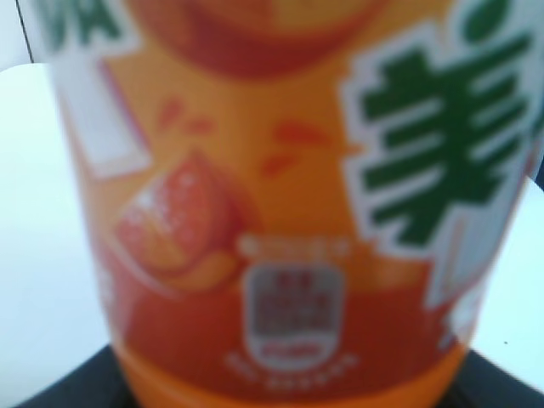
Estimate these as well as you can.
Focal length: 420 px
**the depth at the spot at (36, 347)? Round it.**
About 0.18 meters.

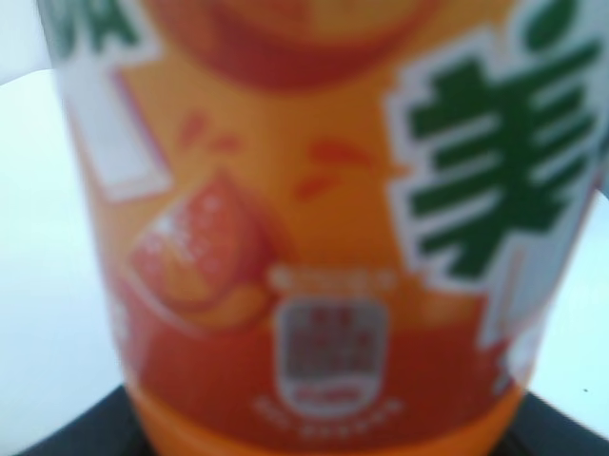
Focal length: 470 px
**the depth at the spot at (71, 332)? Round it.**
About 0.21 meters.

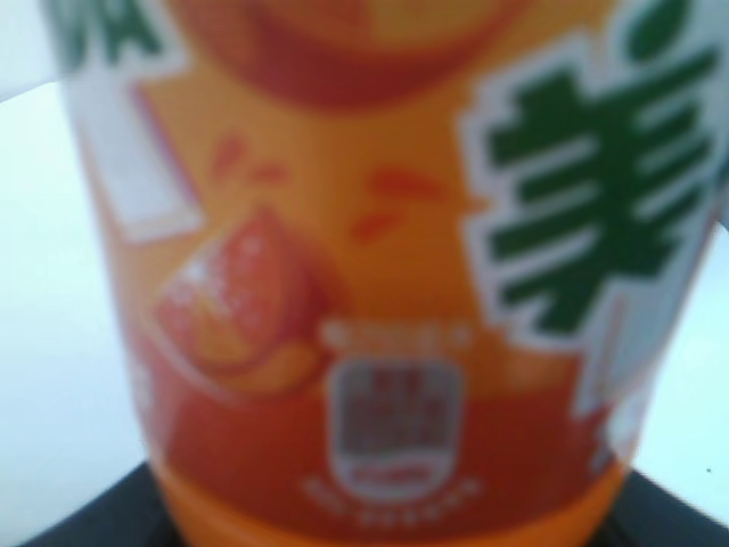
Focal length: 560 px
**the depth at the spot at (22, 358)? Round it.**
About 0.22 meters.

